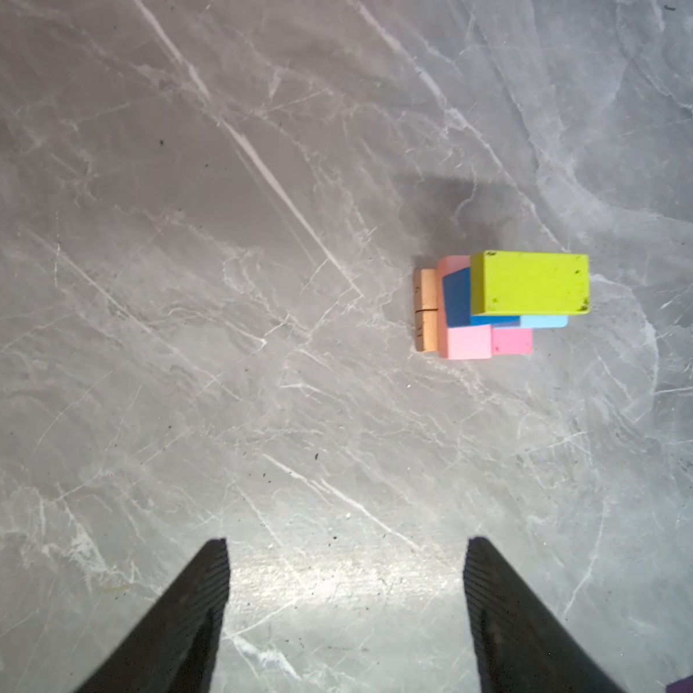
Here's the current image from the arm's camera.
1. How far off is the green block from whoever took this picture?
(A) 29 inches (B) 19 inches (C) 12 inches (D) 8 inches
(D) 8 inches
